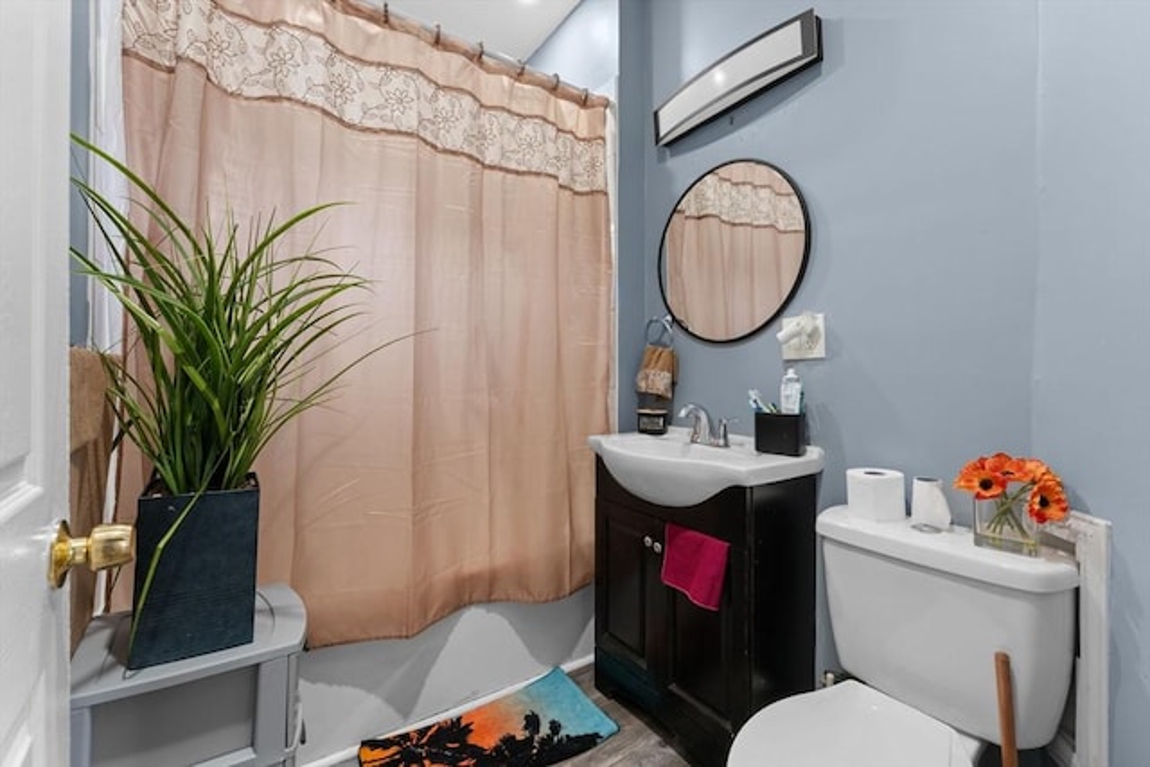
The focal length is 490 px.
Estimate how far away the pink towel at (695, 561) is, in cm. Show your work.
Edges: (704, 533), (692, 604)
Real span ≈ 18.5 cm
Span in the image = √((704 − 692)² + (604 − 533)²) = 72 px
Depth = focal length × real span ÷ span in the image = 490 × 18.5 ÷ 72 = 125.9 cm
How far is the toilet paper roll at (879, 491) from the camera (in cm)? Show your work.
Edges: (846, 494), (905, 494)
Real span ≈ 13.3 cm
Span in the image = 905 − 846 = 59 px
Depth = focal length × real span ÷ span in the image = 490 × 13.3 ÷ 59 = 110.5 cm
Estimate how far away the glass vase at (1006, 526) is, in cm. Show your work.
Edges: (973, 528), (1039, 528)
Real span ≈ 12.6 cm
Span in the image = 1039 − 973 = 66 px
Depth = focal length × real span ÷ span in the image = 490 × 12.6 ÷ 66 = 93.5 cm
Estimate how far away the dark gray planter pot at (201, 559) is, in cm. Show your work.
Edges: (156, 479), (147, 668)
Real span ≈ 30.6 cm
Span in the image = √((156 − 147)² + (668 − 479)²) = 189 px
Depth = focal length × real span ÷ span in the image = 490 × 30.6 ÷ 189 = 79.3 cm
